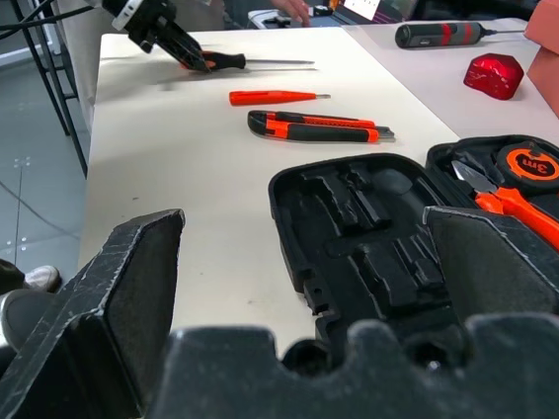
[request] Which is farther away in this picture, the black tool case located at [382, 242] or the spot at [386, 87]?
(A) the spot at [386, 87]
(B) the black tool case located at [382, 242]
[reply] A
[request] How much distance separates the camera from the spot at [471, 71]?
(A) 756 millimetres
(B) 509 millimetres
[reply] B
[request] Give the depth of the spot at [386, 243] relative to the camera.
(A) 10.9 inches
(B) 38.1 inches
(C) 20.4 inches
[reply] A
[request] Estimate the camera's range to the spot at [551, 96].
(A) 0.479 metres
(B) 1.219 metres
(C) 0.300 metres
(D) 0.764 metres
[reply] A
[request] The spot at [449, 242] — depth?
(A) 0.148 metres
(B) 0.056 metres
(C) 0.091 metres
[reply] C
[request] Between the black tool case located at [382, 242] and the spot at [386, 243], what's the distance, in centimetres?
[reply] 0.3 centimetres.
